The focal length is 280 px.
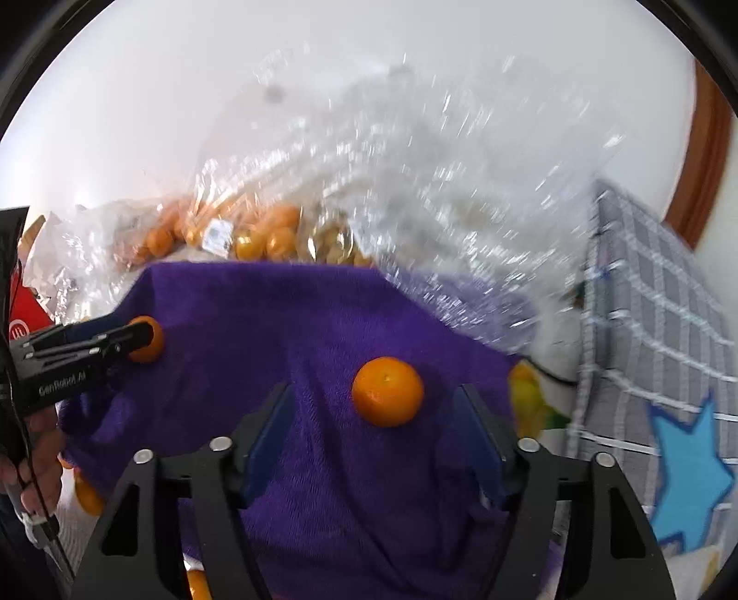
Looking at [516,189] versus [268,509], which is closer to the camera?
[268,509]

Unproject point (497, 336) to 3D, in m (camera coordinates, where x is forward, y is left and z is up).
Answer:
(0.160, -0.074, -0.013)

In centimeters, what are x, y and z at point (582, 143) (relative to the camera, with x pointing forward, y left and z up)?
(23.4, -25.9, 21.4)

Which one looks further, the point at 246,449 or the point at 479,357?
the point at 479,357

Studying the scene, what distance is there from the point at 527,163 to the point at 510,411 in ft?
0.500

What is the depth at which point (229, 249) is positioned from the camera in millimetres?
263

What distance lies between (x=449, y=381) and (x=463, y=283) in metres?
0.066

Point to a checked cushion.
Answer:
(655, 323)

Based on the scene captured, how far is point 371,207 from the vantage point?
21.9 cm

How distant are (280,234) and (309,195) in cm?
5.1

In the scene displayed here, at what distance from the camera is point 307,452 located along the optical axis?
0.496ft

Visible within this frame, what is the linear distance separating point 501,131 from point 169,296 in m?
0.330

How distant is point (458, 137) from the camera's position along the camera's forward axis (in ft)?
0.573

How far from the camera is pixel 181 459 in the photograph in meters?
0.064

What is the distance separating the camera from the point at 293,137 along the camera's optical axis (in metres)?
0.252

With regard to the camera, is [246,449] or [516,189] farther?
[516,189]

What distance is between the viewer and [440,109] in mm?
193

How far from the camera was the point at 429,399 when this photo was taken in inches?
6.67
